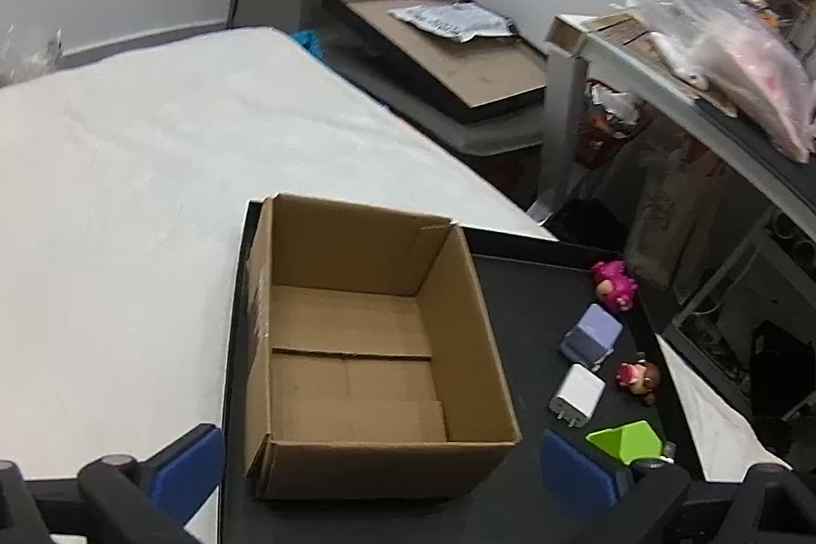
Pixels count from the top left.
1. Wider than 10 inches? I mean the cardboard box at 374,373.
no
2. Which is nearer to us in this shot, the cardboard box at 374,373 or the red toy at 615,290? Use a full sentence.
Comparing how far the cardboard box at 374,373 and the red toy at 615,290 are from the camera, the nearer is the cardboard box.
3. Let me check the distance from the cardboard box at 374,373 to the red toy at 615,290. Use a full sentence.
From the cardboard box at 374,373 to the red toy at 615,290 it is 10.8 inches.
